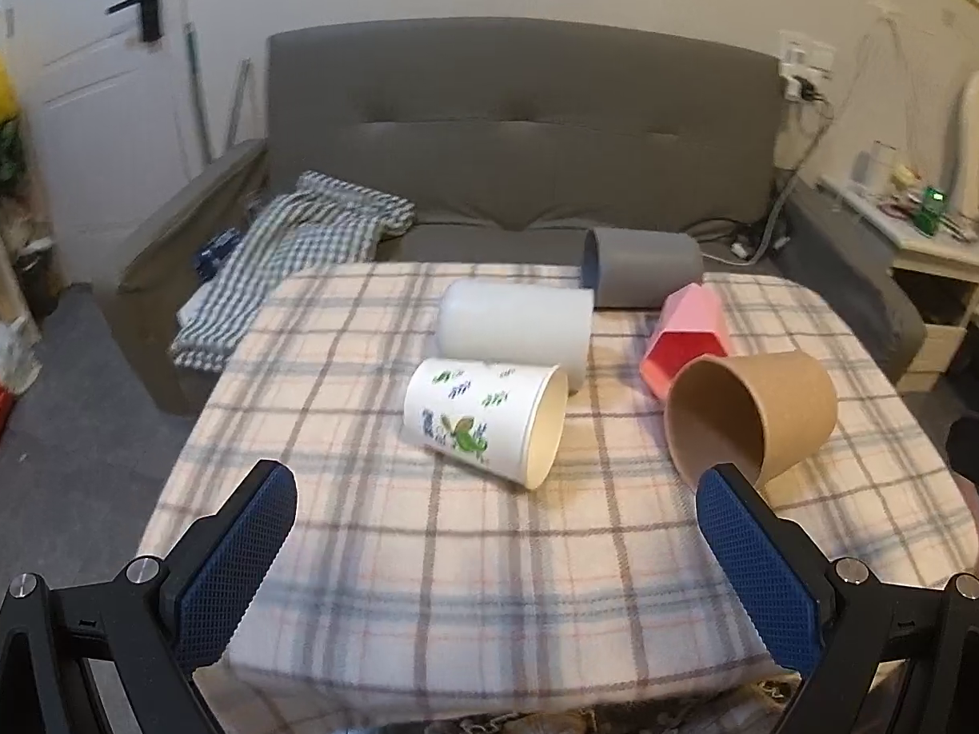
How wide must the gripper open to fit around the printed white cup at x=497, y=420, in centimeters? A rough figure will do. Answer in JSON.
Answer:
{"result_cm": 6}
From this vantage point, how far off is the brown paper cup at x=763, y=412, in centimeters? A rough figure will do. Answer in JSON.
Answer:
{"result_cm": 22}
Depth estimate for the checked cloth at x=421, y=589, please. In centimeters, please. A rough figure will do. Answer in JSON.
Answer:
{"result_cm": 22}
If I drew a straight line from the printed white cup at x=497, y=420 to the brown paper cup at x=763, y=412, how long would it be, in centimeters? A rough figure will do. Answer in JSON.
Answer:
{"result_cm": 14}
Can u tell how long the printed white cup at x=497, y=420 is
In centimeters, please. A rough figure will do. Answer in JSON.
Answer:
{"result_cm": 10}
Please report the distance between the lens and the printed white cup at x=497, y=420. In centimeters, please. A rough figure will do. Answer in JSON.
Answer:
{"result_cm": 25}
